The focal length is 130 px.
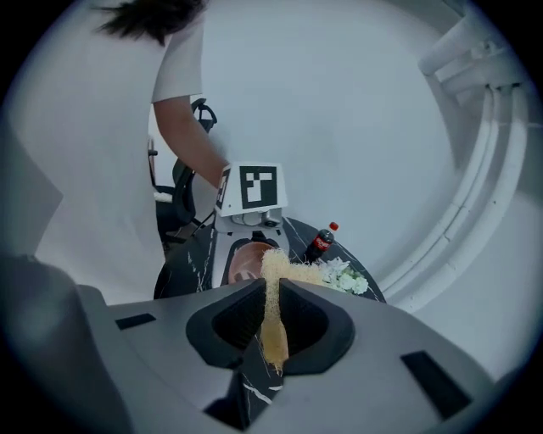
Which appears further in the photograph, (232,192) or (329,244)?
(329,244)

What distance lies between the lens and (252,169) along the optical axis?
0.465 feet

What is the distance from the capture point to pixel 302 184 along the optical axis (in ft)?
2.56

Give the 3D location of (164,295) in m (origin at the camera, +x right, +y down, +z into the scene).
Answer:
(-0.224, 0.163, 0.191)

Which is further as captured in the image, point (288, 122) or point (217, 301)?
point (288, 122)

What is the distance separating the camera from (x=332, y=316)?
0.05 metres

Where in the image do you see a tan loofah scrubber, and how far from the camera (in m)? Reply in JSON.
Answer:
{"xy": [273, 314], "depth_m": 0.098}

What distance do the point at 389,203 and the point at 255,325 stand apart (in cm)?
93.0

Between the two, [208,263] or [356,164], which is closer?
[208,263]

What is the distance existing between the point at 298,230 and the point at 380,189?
1.874 ft

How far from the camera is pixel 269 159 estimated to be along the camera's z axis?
0.78 meters

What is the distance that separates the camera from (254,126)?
719 mm

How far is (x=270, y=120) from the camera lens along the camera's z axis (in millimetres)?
677

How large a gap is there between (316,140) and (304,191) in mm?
314

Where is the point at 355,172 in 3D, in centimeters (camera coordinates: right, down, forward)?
(47.6, -25.6, 64.7)

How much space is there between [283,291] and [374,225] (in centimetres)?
89.9

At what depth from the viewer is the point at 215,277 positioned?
0.502 ft

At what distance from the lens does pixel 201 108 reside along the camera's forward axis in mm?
512
